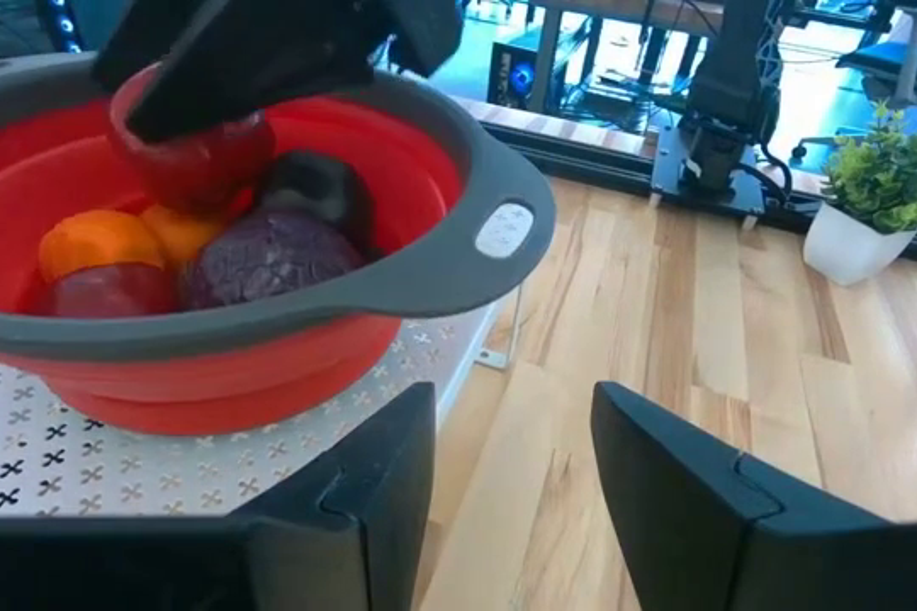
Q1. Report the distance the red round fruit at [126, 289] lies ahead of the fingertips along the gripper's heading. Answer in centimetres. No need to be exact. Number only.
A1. 7

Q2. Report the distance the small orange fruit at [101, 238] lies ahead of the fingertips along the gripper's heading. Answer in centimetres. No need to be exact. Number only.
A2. 9

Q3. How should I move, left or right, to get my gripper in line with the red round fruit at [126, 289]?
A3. left

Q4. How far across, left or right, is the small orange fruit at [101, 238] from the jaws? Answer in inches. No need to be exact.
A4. left by 6

